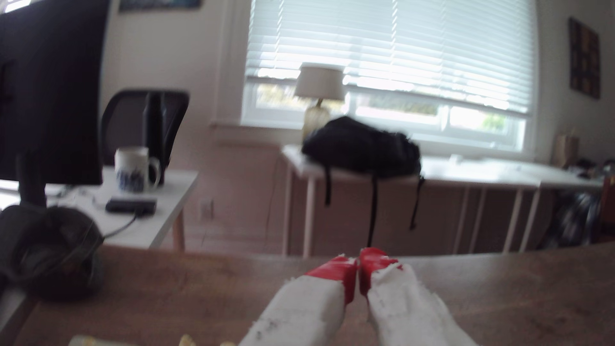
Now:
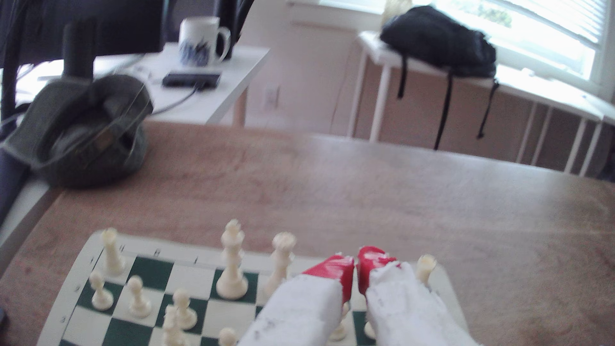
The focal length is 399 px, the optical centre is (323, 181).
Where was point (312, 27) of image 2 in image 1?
[239, 142]
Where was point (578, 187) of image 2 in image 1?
[508, 265]
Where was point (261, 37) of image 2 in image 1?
[190, 158]
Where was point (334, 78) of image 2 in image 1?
[264, 192]
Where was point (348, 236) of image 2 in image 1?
out of view
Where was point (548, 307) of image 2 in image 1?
out of view
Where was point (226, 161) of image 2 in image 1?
[172, 282]
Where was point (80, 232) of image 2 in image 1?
[59, 338]
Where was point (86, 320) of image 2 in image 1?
out of view
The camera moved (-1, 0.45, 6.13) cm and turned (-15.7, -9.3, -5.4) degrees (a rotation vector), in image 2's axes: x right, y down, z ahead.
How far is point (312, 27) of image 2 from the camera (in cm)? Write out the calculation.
Match in image 1: (239, 142)
Lens distortion: too large to triangulate
Estimated depth ≈ 177.1 cm
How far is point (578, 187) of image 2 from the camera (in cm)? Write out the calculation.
Match in image 1: (508, 265)
Lens distortion: too large to triangulate
Estimated depth ≈ 52.1 cm
